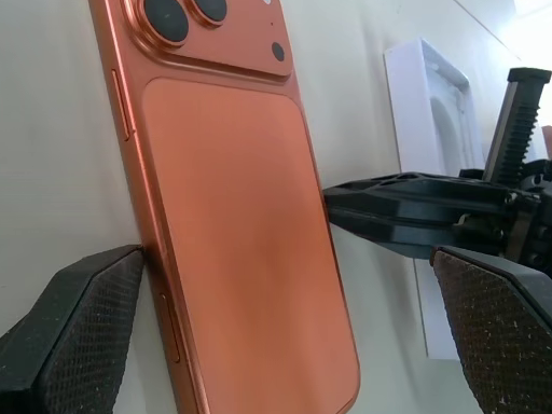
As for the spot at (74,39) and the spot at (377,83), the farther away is the spot at (377,83).
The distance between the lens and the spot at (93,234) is 8.9cm.
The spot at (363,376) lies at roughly 16.2cm from the camera.
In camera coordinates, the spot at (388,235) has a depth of 15.8cm.
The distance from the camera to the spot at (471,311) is 8.6cm.
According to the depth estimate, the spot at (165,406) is 9.4cm from the camera.
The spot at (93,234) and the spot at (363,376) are 11.9cm apart.
